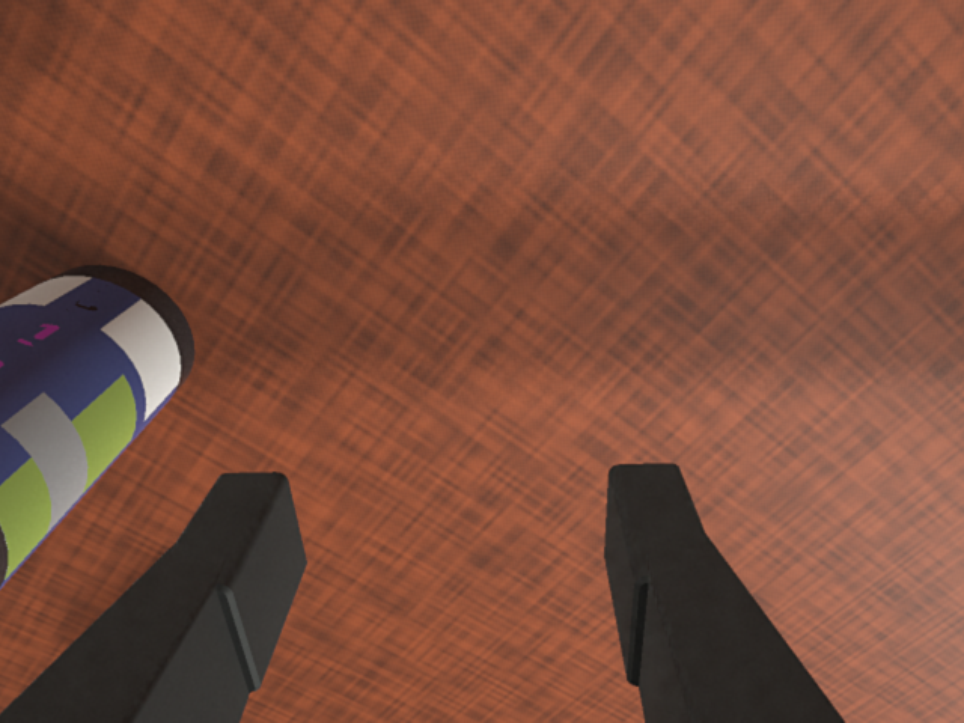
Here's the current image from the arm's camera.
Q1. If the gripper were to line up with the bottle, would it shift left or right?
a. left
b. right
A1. a. left

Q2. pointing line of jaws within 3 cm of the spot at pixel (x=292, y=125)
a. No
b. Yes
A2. a. No

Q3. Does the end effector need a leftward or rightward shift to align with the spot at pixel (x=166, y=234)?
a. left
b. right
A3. a. left

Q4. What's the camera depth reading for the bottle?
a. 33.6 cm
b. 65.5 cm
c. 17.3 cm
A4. c. 17.3 cm

